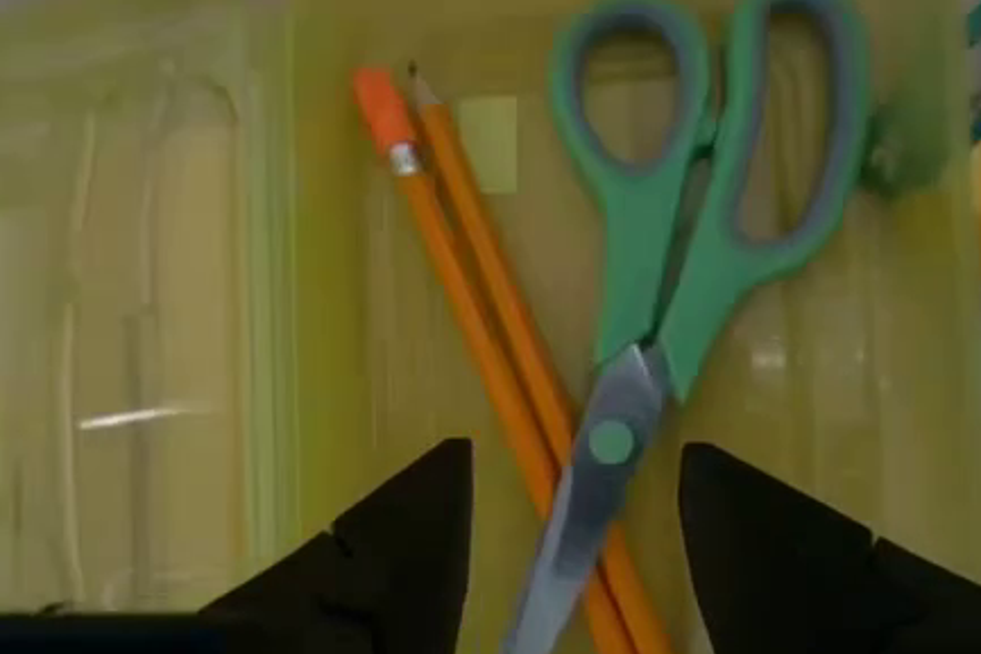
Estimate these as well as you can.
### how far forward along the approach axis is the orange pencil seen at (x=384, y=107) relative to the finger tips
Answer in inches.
Looks like 3.7 inches.

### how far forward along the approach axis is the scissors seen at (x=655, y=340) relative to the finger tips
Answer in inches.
Looks like 2.5 inches.

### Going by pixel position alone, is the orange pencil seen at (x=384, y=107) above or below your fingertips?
In the camera image, the orange pencil seen at (x=384, y=107) is above the fingertips.

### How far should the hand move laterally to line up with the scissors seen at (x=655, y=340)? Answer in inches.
Just about 0.8 inches to the right.

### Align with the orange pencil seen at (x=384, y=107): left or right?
Left, I think.

